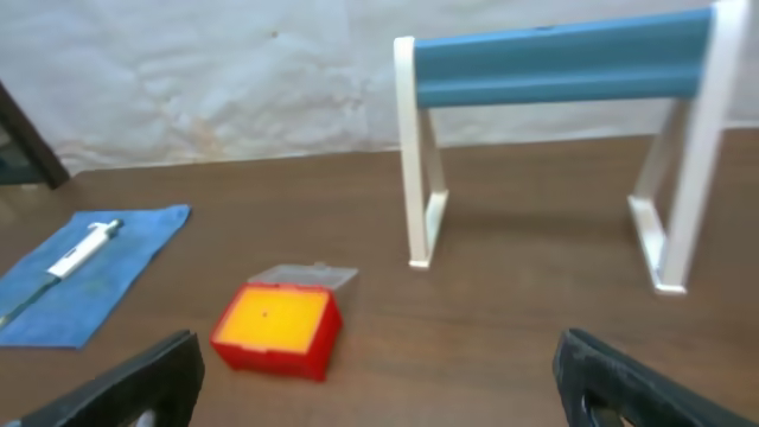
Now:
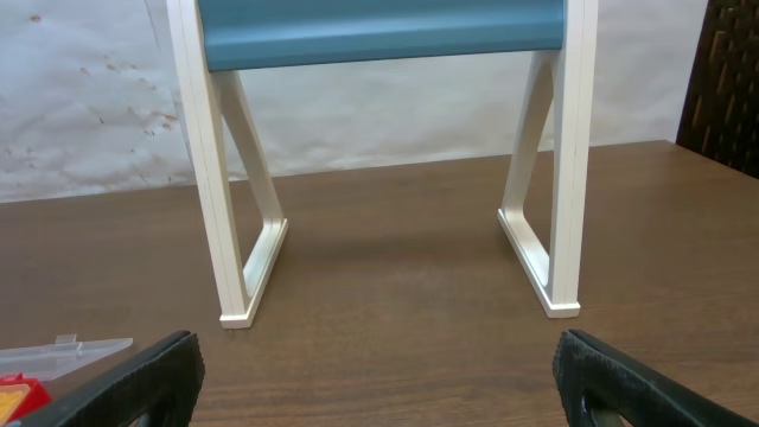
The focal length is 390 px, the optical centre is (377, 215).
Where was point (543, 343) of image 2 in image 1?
[646, 312]
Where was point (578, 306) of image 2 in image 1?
[682, 289]
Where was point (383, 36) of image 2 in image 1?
[547, 87]
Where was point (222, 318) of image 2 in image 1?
[410, 263]
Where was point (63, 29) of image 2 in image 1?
[291, 40]
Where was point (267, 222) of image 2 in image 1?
[435, 194]
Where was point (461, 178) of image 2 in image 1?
[600, 159]
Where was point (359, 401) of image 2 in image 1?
[504, 329]
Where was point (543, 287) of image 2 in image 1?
[656, 270]
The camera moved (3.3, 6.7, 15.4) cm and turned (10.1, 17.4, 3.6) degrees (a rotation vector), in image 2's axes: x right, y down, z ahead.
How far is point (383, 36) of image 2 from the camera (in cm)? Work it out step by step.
Same point in image 1: (547, 87)
Lens distortion: small
With the camera's turn undone = (547, 87) rotated by (-10.1, -17.4, -3.6) degrees = (410, 161)
Parallax in y = 161 − 36 = 125 px
Pixels from centre = 161 − 215 = -54 px
Depth = (focal length × move down − pixels from centre × move ahead) / parallax = (390 × 6.7 − (-54) × 15.4) / 125 = (2613 − (-831.6)) / 125 = 3444.6 / 125 = 27.6 cm
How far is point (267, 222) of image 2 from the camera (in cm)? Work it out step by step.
Same point in image 1: (435, 194)
Lens distortion: small
With the camera's turn undone = (435, 194) rotated by (-10.1, -17.4, -3.6) degrees = (316, 264)
Parallax in x = 316 − 267 = 49 px
Pixels from centre = 316 − 377 = -61 px
Depth = (focal length × move right − pixels from centre × move ahead) / parallax = (390 × 3.3 − (-61) × 15.4) / 49 = (1287 − (-939.4)) / 49 = 2226.4 / 49 = 45.4 cm
